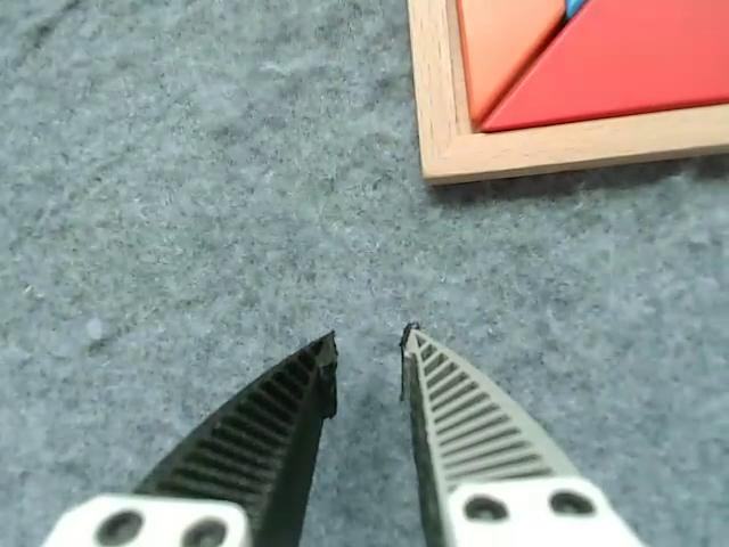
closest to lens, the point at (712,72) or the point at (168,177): the point at (712,72)
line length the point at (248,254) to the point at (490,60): 3.2 inches
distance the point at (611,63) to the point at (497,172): 1.4 inches
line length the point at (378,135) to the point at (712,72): 3.1 inches
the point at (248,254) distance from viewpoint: 5.6 inches
